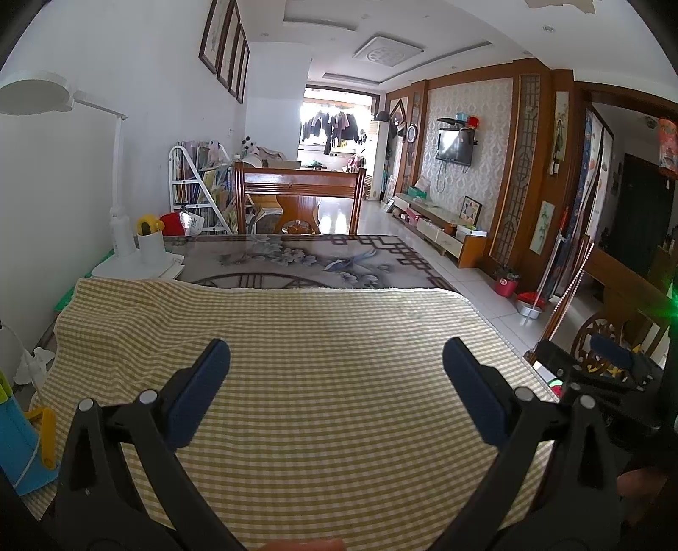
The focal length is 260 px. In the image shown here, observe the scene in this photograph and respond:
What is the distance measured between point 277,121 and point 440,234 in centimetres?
270.5

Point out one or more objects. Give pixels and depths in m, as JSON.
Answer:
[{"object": "white lamp", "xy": [118, 221], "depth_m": 0.416}, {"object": "yellow checked cloth", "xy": [331, 339], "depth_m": 0.381}]

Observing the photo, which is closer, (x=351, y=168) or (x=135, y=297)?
(x=135, y=297)

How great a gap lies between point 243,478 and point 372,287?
42.7 cm

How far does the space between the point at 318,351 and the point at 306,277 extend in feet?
0.729

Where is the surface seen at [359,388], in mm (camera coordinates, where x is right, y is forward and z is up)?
(29, 303, -153)

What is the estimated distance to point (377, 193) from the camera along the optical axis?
16.872 feet

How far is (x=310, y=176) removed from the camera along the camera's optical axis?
0.768 meters

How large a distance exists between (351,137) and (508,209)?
150.39 inches

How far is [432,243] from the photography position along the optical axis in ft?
10.242

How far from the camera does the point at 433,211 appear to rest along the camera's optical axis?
3233mm

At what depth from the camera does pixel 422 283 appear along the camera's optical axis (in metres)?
0.577

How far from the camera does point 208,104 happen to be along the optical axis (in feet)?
4.456

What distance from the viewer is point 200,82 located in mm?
1080

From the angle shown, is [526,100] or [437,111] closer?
[526,100]

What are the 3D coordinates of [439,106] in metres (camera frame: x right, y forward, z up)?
(1.552, 3.193, 2.433)

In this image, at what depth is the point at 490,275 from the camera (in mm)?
2436

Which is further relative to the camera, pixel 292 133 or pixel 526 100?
pixel 292 133
